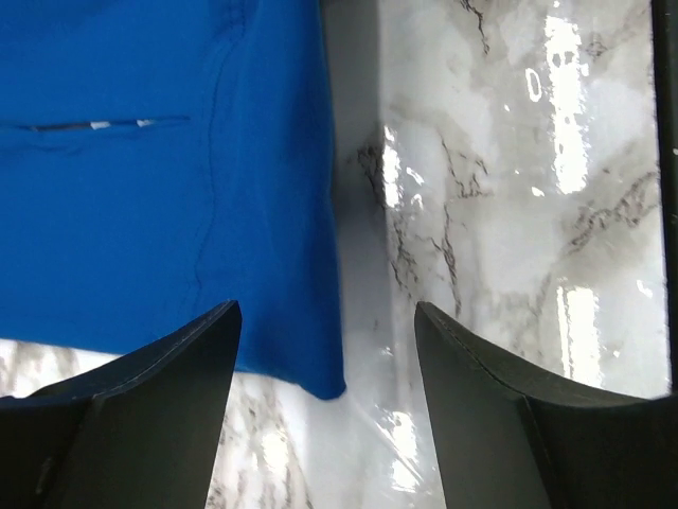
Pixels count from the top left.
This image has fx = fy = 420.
Measured in 3D, the distance from the point at x=53, y=372 to the point at x=109, y=397 is 22.1 cm.
Seen from the camera, the point at x=109, y=397 lies at a depth of 6.9 cm.
The point at x=553, y=107 is at a depth of 16.9 cm.
The z-distance from the camera to the point at x=376, y=209 is 18.9 cm.
Measured from the camera, the point at x=166, y=436 is 8.9 cm away.
Measured from the camera, the point at x=24, y=285 is 24.4 cm away.
In this image, the depth of the point at x=219, y=91 is roughly 20.9 cm.
In camera coordinates, the point at x=53, y=372 has a depth of 24.2 cm.
